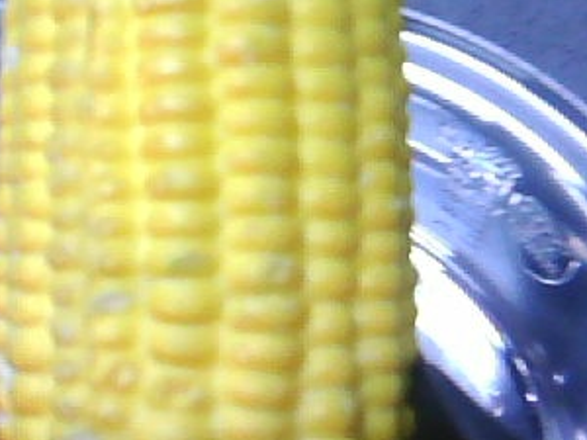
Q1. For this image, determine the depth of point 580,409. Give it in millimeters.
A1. Roughly 293 mm from the viewpoint.

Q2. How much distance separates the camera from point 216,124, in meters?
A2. 0.085 m.

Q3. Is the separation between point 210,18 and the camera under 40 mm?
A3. Nope

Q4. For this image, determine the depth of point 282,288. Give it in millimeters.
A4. It's 85 mm away.

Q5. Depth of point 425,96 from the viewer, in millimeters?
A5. Depth: 302 mm.

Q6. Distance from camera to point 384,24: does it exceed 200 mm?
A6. Nope

